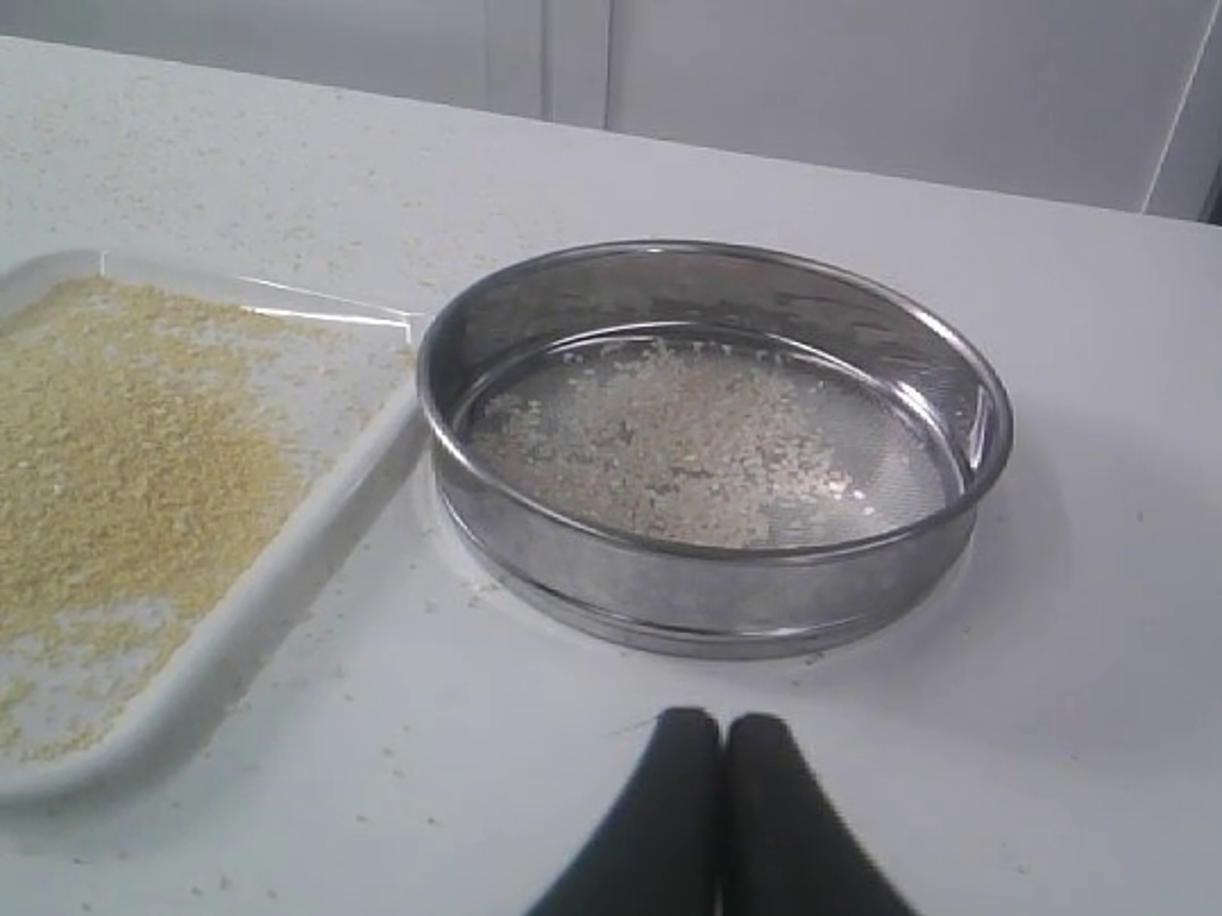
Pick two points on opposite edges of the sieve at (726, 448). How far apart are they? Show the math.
True span ≈ 18.4 cm
Opposite edges: (434, 448), (1007, 448)
Span in pixels = 1007 - 434 = 573 px
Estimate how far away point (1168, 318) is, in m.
0.57
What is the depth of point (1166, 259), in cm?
62.7
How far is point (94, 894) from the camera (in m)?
0.26
